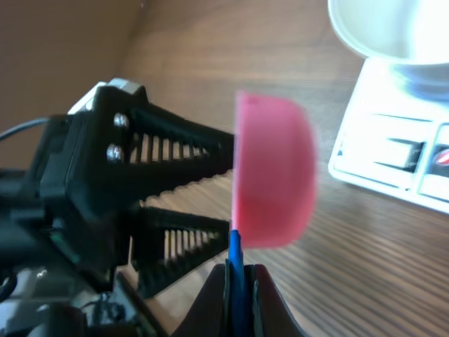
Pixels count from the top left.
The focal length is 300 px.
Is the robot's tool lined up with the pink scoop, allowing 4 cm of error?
Yes
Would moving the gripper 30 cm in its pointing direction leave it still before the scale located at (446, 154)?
No
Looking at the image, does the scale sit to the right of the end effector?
Yes
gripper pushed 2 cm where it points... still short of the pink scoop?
Yes
